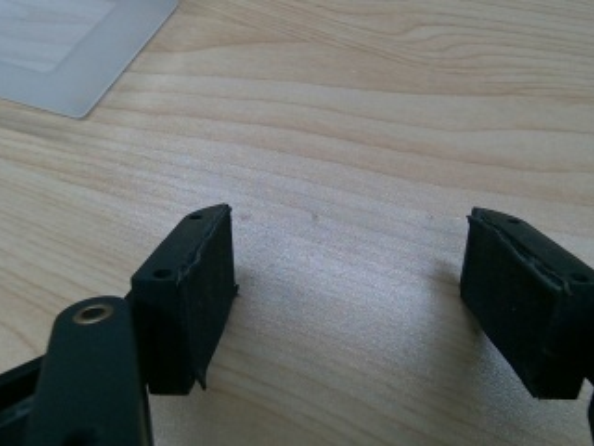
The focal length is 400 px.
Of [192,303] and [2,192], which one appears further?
[2,192]

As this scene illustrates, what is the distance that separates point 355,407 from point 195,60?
0.129 m

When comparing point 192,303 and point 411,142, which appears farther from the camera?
point 411,142

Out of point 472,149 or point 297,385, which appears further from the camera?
point 472,149

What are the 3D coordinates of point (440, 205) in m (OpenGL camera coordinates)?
(0.043, 0.005, -0.119)

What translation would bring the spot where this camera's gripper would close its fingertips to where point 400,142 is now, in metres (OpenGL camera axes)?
(0.020, 0.033, -0.019)

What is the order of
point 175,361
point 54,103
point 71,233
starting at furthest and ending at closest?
point 54,103
point 71,233
point 175,361

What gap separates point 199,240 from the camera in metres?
0.077

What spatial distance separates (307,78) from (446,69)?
0.052m

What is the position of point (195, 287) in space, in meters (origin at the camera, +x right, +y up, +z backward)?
(-0.017, -0.011, -0.071)

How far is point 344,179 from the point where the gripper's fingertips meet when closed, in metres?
0.023

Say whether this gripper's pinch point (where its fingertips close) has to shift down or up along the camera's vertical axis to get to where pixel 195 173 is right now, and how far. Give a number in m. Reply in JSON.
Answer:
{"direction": "up", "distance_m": 0.022}

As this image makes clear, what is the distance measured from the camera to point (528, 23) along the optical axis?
15.8 centimetres

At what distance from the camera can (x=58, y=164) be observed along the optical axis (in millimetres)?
130

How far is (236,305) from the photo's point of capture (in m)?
0.107

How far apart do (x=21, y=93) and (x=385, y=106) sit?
128 mm

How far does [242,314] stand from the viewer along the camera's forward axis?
10.5cm

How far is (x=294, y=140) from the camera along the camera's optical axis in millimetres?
132

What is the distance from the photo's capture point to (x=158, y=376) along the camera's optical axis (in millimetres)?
71

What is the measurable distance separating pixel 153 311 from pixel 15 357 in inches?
2.40

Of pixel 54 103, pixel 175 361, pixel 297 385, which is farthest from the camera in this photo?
pixel 54 103

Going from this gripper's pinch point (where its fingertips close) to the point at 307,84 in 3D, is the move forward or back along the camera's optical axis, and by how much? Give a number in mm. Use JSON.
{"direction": "forward", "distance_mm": 32}

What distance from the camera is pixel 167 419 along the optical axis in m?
0.094

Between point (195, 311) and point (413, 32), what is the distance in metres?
0.139

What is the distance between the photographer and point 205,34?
0.158 meters

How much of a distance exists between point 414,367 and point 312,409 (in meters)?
0.027

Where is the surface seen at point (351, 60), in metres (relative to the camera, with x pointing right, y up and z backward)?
(0.021, 0.061, -0.149)
